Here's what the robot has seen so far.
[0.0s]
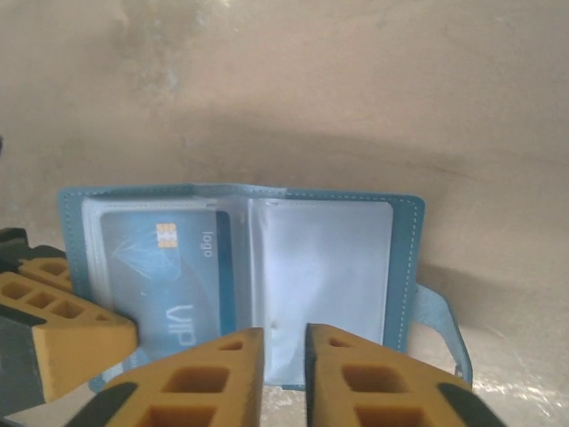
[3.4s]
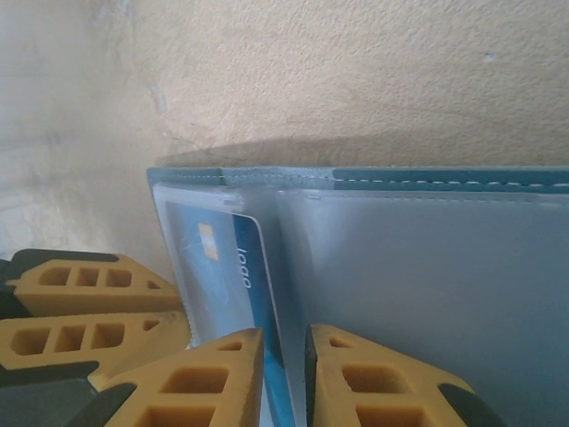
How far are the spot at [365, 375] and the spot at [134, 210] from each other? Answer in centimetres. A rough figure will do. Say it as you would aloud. Fifteen centimetres
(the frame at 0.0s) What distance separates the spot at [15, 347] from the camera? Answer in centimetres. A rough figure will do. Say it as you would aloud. Fourteen centimetres
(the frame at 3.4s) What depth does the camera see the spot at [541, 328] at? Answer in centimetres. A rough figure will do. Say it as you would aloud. Seven centimetres
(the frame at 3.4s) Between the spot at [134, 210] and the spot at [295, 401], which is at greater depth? The spot at [134, 210]
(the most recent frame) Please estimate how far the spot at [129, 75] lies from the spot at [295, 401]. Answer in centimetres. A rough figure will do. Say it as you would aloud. Fourteen centimetres
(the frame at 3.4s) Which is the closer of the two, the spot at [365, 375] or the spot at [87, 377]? The spot at [365, 375]
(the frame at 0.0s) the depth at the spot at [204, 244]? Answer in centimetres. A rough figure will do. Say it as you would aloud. Fifteen centimetres
